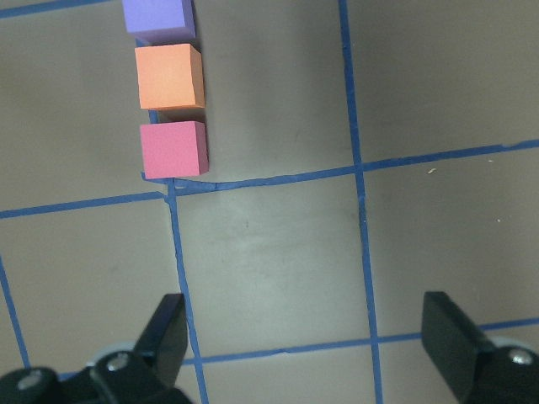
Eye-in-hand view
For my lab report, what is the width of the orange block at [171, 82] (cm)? Best guess: 7.0 cm.
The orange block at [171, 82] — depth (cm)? Close to 41.2 cm.
